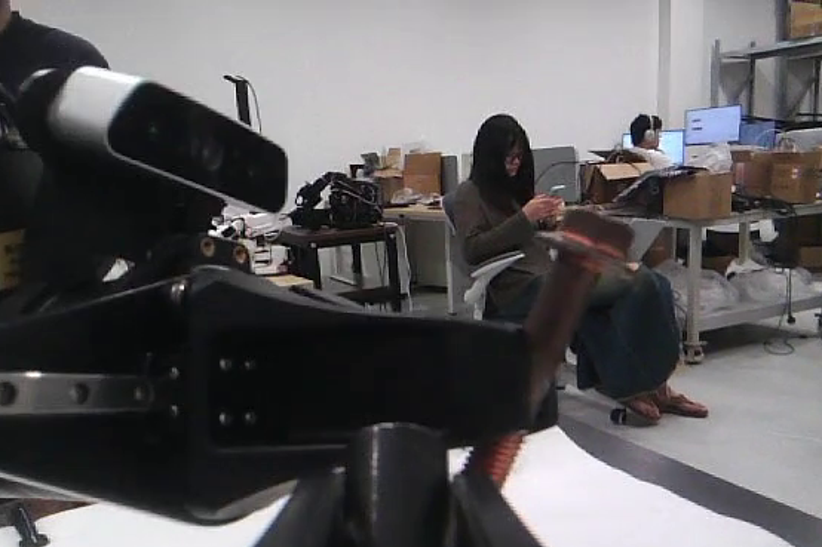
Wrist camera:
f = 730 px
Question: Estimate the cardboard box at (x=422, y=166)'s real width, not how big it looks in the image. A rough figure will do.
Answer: Looks like 0.3 metres.

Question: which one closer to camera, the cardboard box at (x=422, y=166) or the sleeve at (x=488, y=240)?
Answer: Pretty sure it's the sleeve.

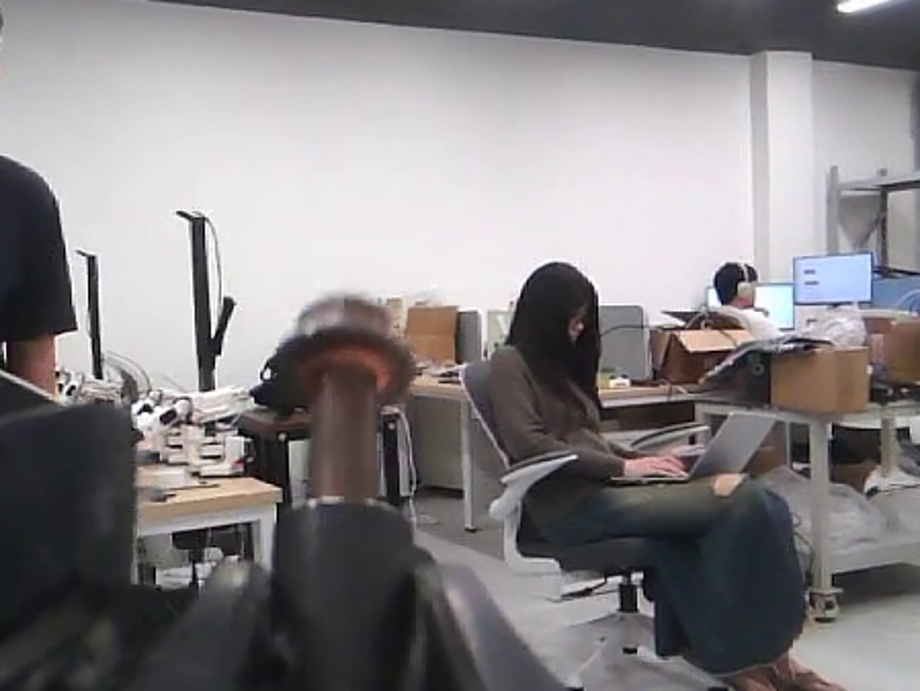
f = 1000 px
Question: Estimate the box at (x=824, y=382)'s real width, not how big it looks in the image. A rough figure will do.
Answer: Looks like 0.2 metres.

